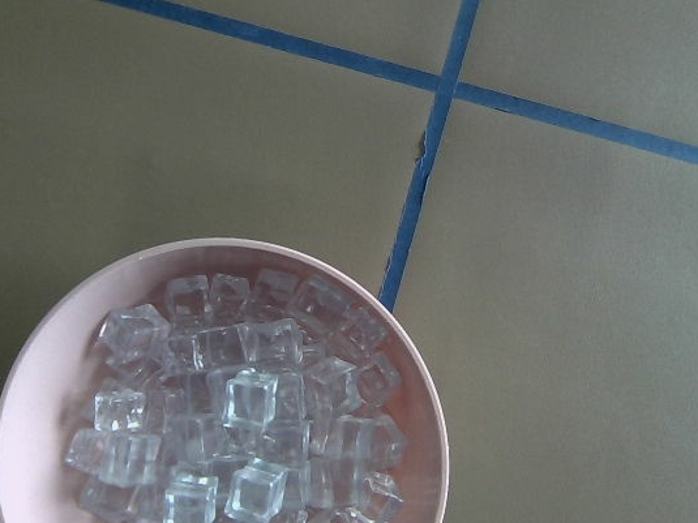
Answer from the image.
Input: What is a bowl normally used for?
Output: It is used to hold food or other small items.
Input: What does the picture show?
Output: A pink bowl full of clear cubes sits on a tan surface marked with crossing blue lines.
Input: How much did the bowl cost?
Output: Can't tell from the photo.
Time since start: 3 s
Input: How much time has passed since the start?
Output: 3 seconds
Input: Which object has the greater depth, the ice at column 235, row 429 or point column 290, row 120? Answer in a sentence.
Output: Of the ice at column 235, row 429 and point column 290, row 120, the more remote from the camera is point column 290, row 120.
